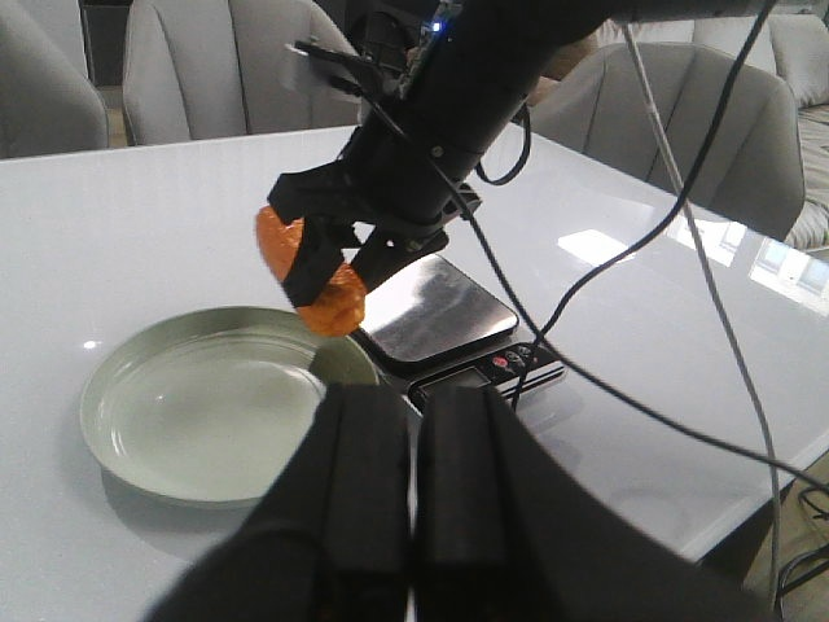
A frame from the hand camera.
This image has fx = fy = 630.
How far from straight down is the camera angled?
57°
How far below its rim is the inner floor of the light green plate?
20 mm
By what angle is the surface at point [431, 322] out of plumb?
88°
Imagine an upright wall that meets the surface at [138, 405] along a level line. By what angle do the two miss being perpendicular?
12°
